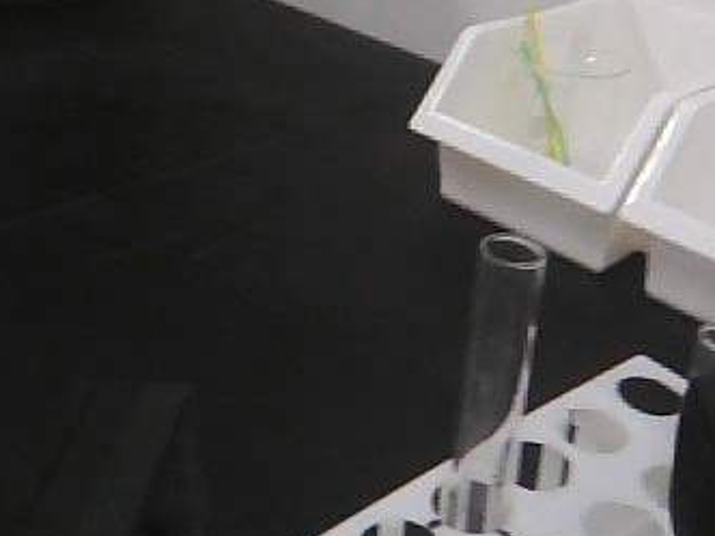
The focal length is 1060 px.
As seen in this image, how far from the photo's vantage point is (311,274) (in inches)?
26.02

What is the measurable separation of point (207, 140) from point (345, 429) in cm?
33.5

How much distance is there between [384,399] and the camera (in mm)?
558

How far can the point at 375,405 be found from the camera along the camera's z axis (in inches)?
21.85

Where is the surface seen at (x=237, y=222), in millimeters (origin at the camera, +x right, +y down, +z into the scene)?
(-78, -30, 711)

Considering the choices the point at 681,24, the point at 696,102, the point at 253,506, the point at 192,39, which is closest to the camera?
the point at 253,506

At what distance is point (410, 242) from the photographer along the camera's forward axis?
697 mm

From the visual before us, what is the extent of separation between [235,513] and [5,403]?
135 mm

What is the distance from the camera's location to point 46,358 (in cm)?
57.4

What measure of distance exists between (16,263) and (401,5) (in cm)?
48.0

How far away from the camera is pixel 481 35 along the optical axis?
68.5 centimetres

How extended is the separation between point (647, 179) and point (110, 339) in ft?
1.005

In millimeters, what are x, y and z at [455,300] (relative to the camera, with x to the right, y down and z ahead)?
(58, 19, 631)

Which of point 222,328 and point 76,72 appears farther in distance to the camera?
point 76,72

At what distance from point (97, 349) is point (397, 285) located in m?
0.177

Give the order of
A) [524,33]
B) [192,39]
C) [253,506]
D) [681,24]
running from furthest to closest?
[192,39] > [681,24] > [524,33] > [253,506]

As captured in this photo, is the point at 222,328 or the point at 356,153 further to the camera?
the point at 356,153

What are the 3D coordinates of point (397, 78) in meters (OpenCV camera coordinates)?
(0.035, -0.167, 0.930)

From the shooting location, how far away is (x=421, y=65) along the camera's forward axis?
0.965m

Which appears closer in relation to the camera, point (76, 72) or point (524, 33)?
point (524, 33)

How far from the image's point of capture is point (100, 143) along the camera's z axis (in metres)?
0.784

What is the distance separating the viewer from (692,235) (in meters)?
0.559

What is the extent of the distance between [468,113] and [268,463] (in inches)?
11.65
